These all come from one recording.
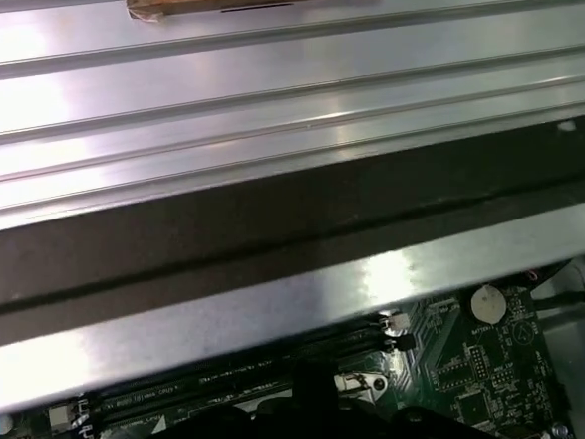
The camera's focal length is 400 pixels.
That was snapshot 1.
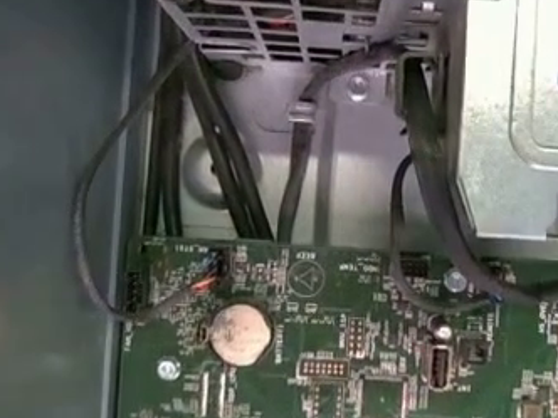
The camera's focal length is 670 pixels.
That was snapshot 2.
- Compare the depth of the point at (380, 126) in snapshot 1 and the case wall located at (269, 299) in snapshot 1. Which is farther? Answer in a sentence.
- That would be the point at (380, 126) in snapshot 1.
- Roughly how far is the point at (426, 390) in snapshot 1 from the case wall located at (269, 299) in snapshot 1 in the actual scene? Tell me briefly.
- Around 18.4 cm.
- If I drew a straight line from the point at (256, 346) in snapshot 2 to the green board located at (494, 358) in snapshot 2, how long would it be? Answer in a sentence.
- The distance is about 8.1 cm.
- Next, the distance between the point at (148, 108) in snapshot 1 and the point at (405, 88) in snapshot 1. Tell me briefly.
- Roughly 15.5 cm in a straight line.
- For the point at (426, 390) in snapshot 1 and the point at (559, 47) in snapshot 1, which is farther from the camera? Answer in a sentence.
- The point at (559, 47) in snapshot 1, it's more distant.
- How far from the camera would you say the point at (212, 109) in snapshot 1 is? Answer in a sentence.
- It's roughly 22.7 cm from the lens.
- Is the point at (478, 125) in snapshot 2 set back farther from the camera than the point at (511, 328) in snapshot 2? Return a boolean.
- False
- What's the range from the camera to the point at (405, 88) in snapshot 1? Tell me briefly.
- Roughly 24.8 cm from the viewpoint.
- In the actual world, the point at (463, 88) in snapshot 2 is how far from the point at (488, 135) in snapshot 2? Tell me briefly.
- Close to 1.2 cm.
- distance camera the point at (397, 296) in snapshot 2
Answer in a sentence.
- I'd estimate 22.5 cm.
